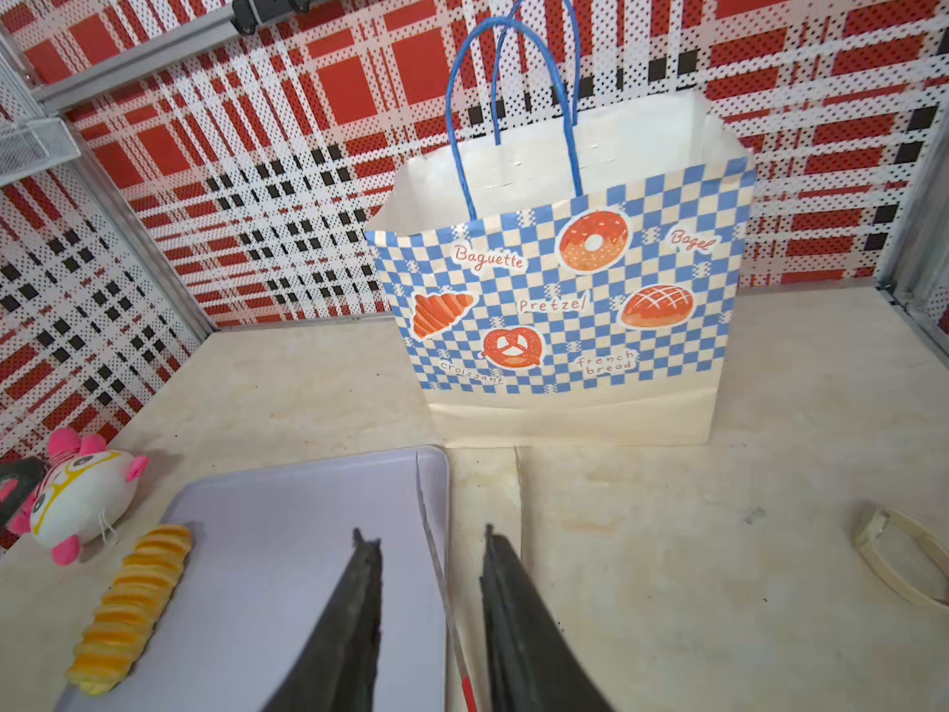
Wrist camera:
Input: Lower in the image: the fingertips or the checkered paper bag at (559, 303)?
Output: The fingertips are lower in the image.
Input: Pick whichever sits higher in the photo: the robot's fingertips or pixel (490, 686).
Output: In the photo, the robot's fingertips appear higher than pixel (490, 686).
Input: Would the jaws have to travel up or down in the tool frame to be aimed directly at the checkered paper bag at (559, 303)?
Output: Move down.
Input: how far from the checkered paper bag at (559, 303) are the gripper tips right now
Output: Distance is 265 mm.
